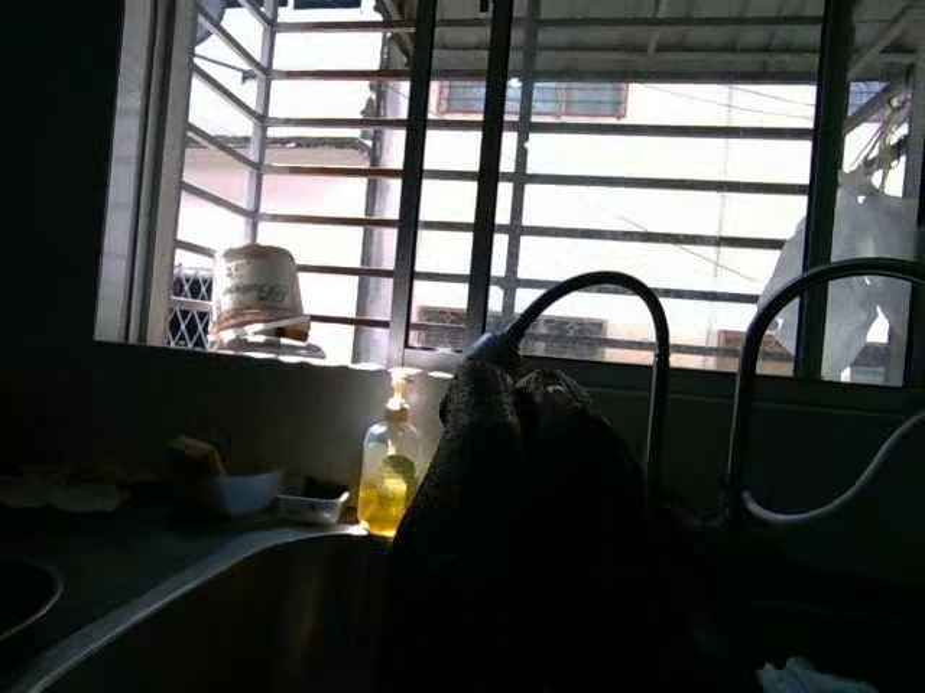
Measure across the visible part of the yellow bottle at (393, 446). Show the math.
Real span ≈ 19.4 cm
Endpoints: (384, 534), (401, 375)
Apparent span = √((401 - 384)² + (534 - 375)²) = 160 px
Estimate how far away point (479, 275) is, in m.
0.792
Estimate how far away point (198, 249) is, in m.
0.970
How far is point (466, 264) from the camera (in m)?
0.813
